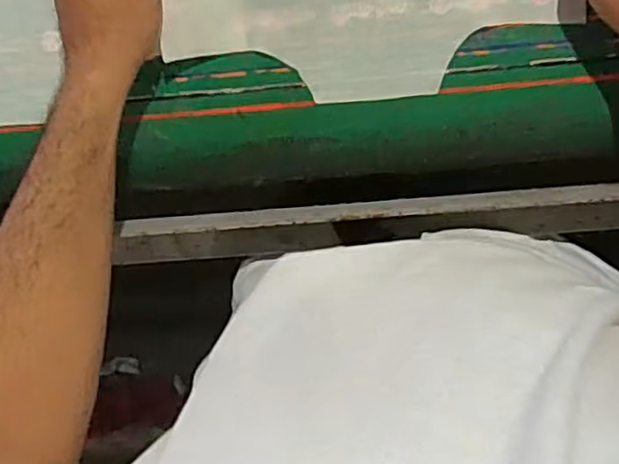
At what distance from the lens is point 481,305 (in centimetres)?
36.1

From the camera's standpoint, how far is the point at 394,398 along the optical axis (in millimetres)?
300

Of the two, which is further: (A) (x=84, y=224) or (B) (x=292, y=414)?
(A) (x=84, y=224)

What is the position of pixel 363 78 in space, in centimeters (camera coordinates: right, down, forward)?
(4.2, -12.1, 49.7)

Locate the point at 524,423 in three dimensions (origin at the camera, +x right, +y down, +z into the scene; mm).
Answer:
(86, 74, 277)

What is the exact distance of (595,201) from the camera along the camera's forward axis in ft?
1.579

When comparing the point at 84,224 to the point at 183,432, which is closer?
the point at 183,432

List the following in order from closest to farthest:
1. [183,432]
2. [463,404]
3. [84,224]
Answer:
[463,404] < [183,432] < [84,224]

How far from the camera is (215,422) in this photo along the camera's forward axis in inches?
12.33

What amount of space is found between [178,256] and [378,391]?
11.19 inches

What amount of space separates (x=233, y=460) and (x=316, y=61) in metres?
0.311

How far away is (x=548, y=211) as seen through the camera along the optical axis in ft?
1.590

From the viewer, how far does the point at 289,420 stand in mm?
300

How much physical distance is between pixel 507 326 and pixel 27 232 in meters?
0.280

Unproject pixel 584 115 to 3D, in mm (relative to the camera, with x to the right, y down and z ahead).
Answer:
(213, -92, 495)

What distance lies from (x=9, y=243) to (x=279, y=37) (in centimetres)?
23.8

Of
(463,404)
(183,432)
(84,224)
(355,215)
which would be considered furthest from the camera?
(355,215)

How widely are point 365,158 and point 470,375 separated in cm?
24.5

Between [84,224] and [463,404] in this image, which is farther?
[84,224]

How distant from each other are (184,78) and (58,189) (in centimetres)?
13.7

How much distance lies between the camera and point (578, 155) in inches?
19.88

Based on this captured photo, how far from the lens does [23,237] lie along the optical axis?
39.8cm

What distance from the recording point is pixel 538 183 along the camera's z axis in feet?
1.684
